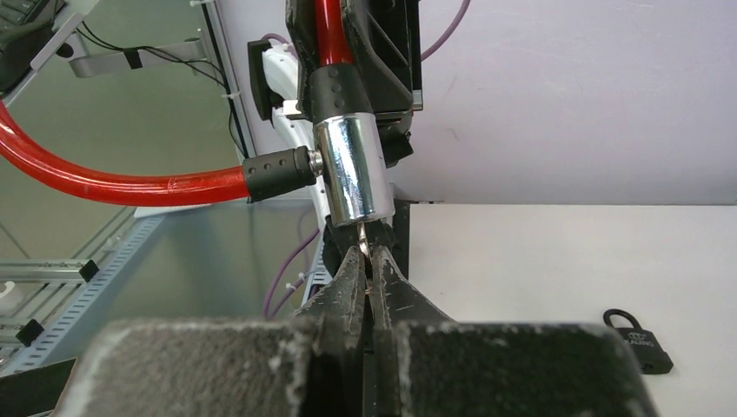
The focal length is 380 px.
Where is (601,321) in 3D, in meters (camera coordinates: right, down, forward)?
(0.309, 0.151, 0.498)

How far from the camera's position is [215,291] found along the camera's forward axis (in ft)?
1.927

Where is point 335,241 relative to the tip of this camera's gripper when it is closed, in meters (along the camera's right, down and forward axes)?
(-0.043, 0.022, 0.300)

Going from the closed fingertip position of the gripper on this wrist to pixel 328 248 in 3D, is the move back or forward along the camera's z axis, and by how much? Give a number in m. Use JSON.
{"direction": "forward", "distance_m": 0.308}

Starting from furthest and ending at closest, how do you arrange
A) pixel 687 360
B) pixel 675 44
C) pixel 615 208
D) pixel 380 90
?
pixel 615 208 > pixel 675 44 > pixel 687 360 > pixel 380 90

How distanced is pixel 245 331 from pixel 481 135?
2.430 feet

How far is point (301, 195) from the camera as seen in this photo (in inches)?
30.75

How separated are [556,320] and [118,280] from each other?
26.99 inches

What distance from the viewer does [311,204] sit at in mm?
764

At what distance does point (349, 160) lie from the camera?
0.132 meters

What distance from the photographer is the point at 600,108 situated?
0.673 m

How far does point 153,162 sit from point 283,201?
316mm

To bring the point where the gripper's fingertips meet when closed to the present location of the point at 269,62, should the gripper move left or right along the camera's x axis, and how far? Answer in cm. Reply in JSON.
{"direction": "left", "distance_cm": 12.6}

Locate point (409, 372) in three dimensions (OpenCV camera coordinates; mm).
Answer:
(3, 14, 32)

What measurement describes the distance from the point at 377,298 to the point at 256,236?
0.637 meters

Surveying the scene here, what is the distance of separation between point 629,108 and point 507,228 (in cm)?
31.0

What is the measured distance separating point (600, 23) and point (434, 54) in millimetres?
267

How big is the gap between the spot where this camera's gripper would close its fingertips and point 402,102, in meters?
0.080

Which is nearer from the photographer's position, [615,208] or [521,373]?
[521,373]

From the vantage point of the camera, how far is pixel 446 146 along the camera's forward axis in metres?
0.744

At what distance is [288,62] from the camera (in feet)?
1.423

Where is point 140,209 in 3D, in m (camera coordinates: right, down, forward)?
(-0.478, 0.002, 0.767)

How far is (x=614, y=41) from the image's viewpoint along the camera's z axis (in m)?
0.607

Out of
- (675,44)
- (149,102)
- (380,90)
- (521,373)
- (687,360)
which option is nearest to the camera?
(521,373)

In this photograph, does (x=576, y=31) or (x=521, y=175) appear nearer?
(x=576, y=31)

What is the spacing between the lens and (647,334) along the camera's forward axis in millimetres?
450
